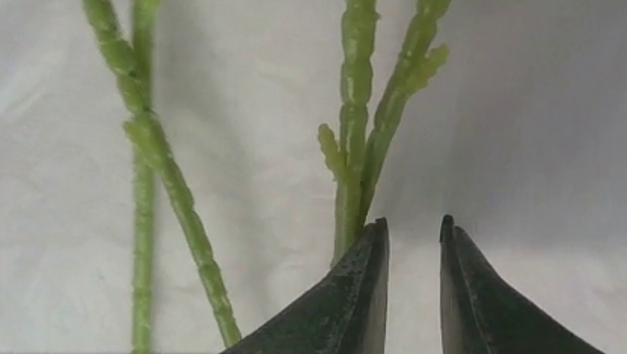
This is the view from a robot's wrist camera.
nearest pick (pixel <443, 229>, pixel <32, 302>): Pixel <443, 229>
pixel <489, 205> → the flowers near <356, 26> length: 5 cm
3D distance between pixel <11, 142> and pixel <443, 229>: 12 cm
